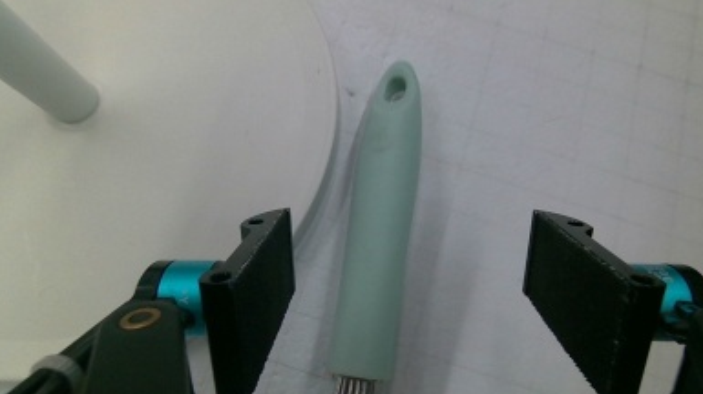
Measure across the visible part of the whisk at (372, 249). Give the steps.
Real size ≈ 2.1 cm
Edges: (345, 246), (403, 253)
Size in pixels = sqrt((403 - 345)^2 + (253 - 246)^2) = 58 px
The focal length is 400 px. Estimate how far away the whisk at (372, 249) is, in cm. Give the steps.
Distance from the camera = focal length * real size / size in pixels = 400 * 2.1 / 58 = 14.5 cm
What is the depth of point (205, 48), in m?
0.165
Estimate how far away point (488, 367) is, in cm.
14.6
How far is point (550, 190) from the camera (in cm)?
17.0
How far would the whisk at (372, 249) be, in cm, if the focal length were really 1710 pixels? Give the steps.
Distance from the camera = focal length * real size / size in pixels = 1710 * 2.1 / 58 = 61.9 cm
